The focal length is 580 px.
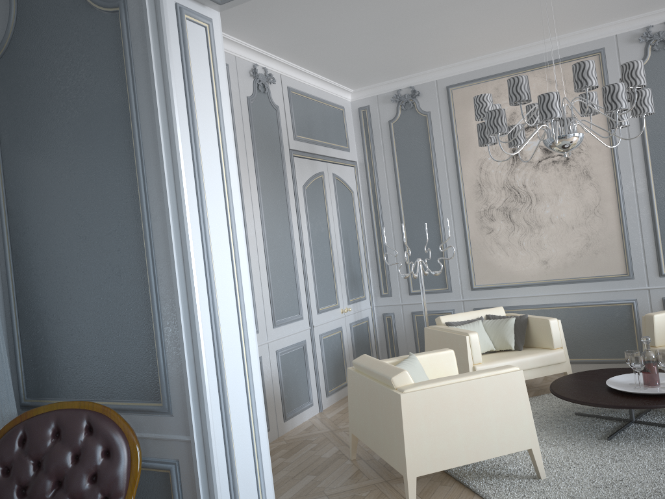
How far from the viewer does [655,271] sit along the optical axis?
14.6 ft

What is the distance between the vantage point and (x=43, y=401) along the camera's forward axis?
7.44 ft

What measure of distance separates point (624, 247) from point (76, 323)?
405 cm

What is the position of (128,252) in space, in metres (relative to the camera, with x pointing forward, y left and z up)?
(2.02, 0.72, -0.05)

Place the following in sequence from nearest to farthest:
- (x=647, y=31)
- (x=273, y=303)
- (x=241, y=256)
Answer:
1. (x=241, y=256)
2. (x=273, y=303)
3. (x=647, y=31)

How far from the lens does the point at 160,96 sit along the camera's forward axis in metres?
1.94

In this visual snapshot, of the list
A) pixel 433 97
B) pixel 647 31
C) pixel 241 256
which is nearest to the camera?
pixel 241 256

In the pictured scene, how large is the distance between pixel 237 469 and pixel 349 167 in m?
3.79

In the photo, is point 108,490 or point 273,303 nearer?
point 108,490

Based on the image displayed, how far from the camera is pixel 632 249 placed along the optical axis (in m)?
4.52

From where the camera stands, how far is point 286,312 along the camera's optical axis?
4.22 m

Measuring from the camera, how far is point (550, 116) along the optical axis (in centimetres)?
303

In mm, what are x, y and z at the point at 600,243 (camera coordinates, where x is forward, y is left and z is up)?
(4629, -2153, -36)

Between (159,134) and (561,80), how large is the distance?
12.6 ft

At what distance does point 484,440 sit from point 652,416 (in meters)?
1.44

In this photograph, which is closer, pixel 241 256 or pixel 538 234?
pixel 241 256

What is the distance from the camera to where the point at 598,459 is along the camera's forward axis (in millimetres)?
2954

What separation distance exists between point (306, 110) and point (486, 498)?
3.28 m

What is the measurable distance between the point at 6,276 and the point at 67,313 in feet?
1.29

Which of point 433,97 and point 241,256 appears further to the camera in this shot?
point 433,97

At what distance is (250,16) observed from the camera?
360 centimetres

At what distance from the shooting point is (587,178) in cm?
466

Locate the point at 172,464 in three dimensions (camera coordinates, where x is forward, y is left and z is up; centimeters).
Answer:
(196, 54, -77)
